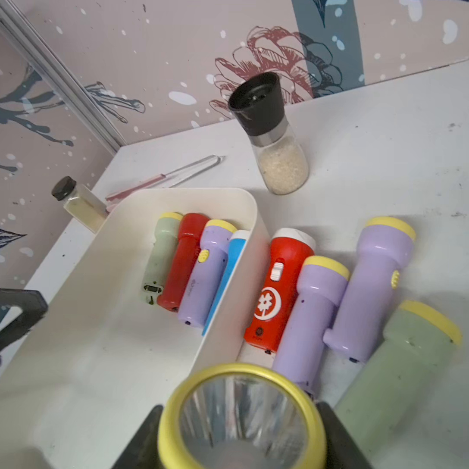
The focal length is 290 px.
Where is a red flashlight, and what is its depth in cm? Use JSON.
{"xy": [195, 220], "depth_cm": 38.5}
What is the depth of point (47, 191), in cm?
67.8
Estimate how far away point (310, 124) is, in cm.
46.1
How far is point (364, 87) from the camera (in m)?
0.451
